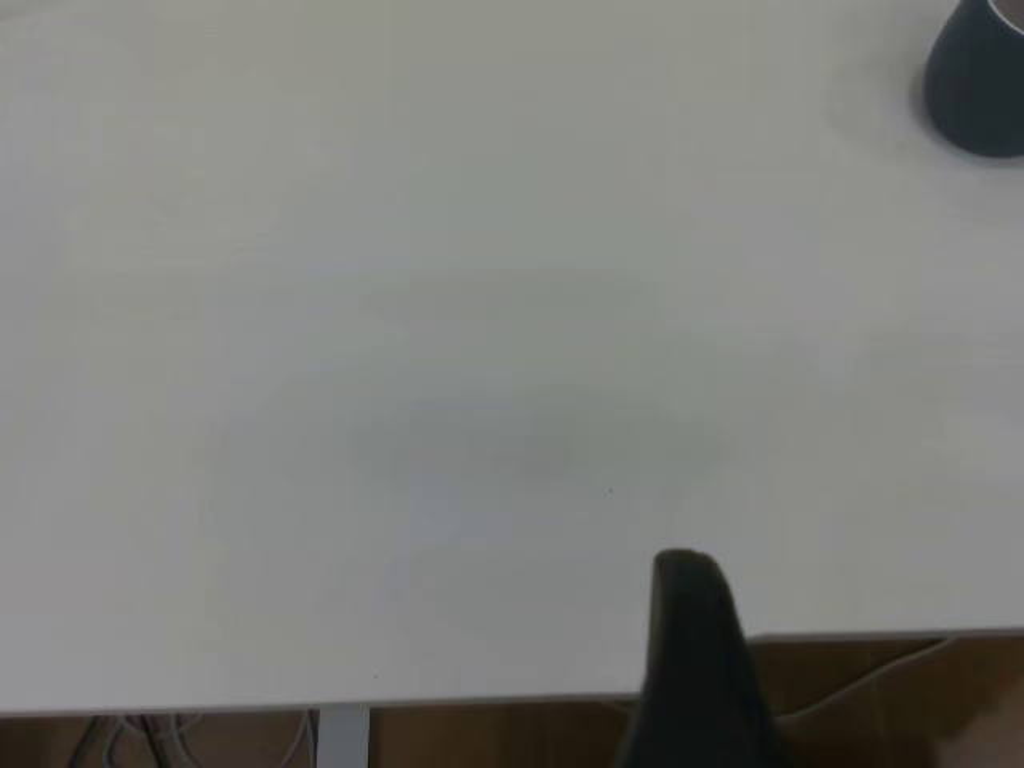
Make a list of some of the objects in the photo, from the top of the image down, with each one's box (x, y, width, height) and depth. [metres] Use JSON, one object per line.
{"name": "dark gray cup", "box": [923, 0, 101, 157], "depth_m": 0.531}
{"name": "white cable", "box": [168, 710, 147, 58], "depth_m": 1.207}

